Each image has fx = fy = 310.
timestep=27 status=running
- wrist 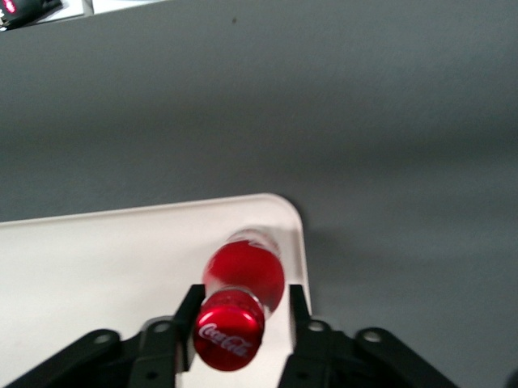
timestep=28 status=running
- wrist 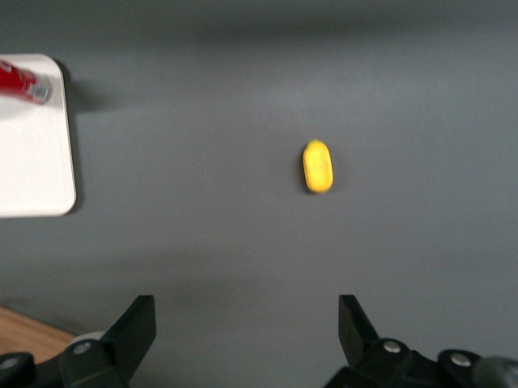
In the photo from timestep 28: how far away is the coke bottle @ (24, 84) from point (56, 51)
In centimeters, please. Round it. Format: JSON {"answer_cm": 9}
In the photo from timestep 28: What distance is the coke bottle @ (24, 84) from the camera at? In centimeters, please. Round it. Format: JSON {"answer_cm": 45}
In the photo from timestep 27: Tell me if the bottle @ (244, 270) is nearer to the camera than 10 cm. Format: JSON {"answer": false}
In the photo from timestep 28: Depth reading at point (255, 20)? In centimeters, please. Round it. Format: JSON {"answer_cm": 51}
